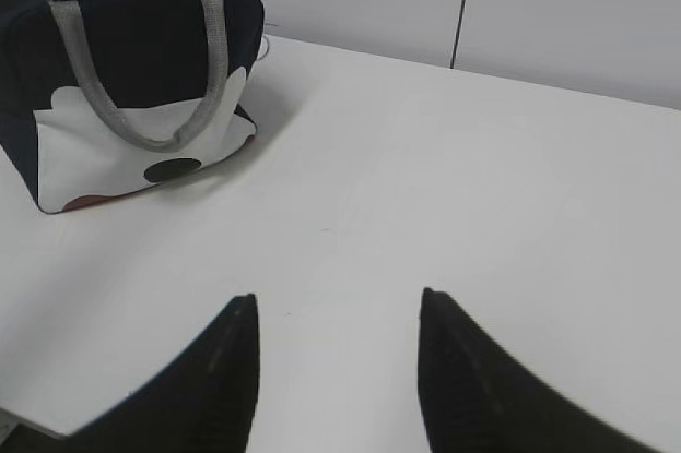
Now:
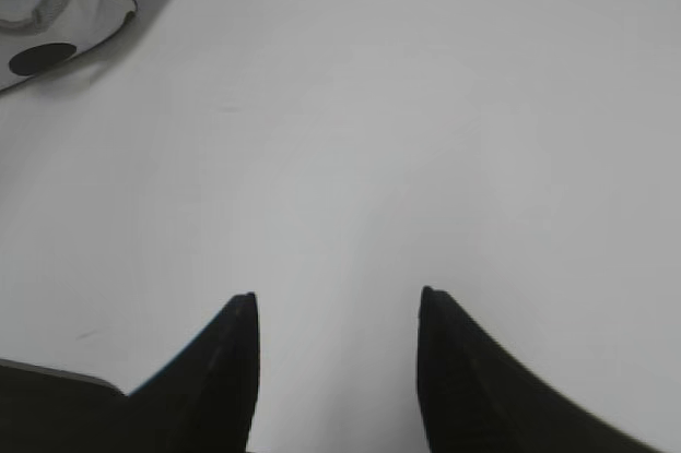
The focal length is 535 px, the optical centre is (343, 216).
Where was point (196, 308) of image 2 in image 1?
[270, 422]
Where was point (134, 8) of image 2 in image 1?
[255, 132]
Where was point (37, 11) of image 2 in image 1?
[178, 133]
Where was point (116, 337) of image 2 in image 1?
hidden
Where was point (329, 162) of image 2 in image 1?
[413, 291]
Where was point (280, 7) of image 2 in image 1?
[381, 140]
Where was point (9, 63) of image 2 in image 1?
[144, 172]
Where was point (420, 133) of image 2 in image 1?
[506, 273]
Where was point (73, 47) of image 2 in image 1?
[199, 162]
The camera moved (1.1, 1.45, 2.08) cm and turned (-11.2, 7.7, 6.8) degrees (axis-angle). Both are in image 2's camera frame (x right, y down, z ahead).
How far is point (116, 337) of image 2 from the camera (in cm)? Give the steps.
Same point in image 1: hidden, so can't triangulate
Depth by eye ~ 34.4 cm
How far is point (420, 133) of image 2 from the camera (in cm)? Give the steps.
Same point in image 1: (506, 273)
Lens distortion: small
Without the rotation = (506, 273) rotated by (11.2, -7.7, -6.8) degrees = (429, 153)
Shift in y = 153 - 133 = 20 px
Pixels from centre = 153 - 216 = -63 px
Depth = (focal length * move down - pixels from centre * move ahead) / shift = (535 * 1.45 - (-63) * 2.08) / 20 = (775.75 - (-131.04)) / 20 = 906.79 / 20 = 45.3 cm
